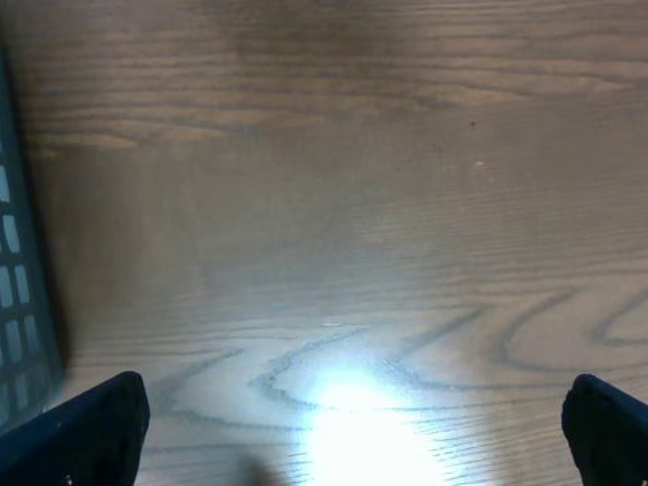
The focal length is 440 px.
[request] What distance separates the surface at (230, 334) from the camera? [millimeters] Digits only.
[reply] 378
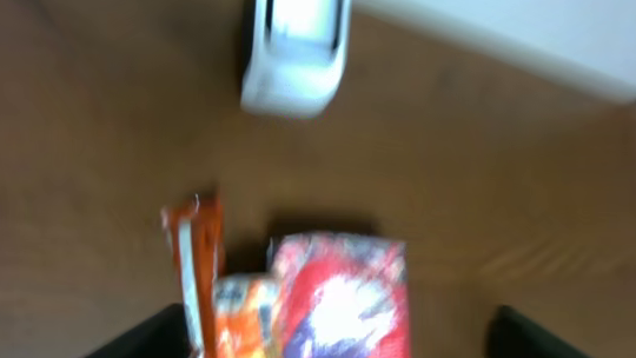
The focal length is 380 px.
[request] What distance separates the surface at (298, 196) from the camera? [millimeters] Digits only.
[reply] 382
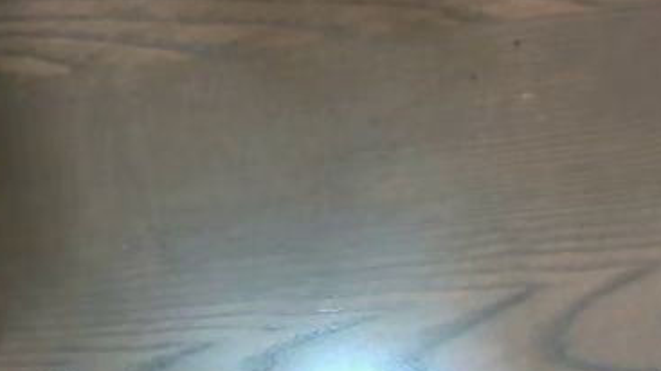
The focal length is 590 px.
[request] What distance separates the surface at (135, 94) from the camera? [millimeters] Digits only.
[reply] 377
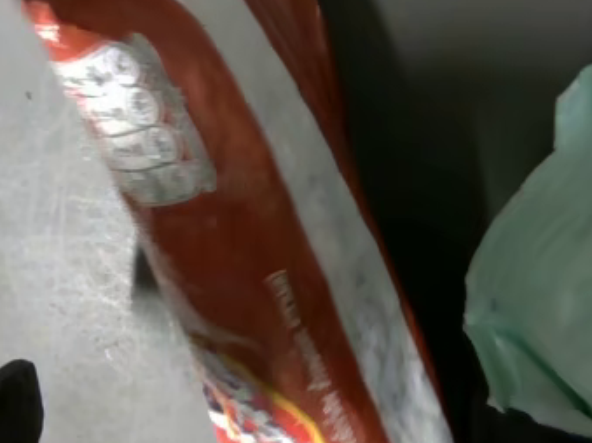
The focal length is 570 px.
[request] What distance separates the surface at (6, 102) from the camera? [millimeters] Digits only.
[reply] 103
